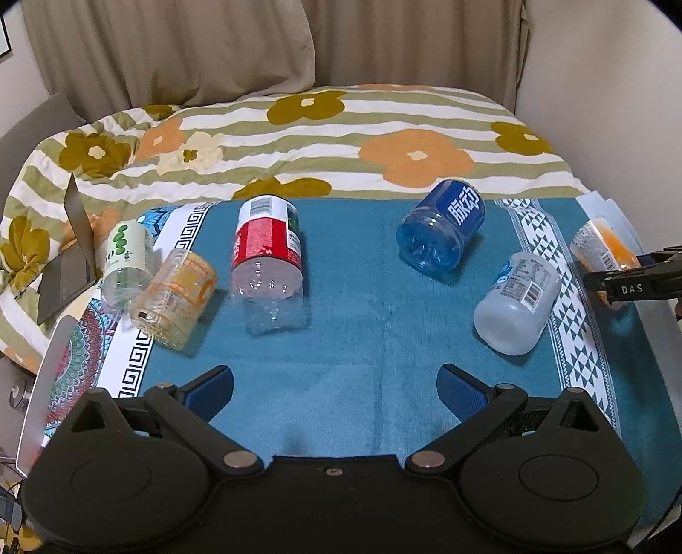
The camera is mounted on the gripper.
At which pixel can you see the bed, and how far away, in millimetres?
(341, 141), 759 millimeters
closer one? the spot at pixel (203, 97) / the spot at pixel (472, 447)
The spot at pixel (472, 447).
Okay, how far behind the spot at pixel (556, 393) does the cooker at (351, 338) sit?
I can't answer that: there isn't a cooker in the photo.
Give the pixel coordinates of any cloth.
(362, 341)
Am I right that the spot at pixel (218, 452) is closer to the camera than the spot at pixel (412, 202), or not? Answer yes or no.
Yes.
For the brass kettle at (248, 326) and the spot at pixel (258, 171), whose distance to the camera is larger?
I can't see the brass kettle here.
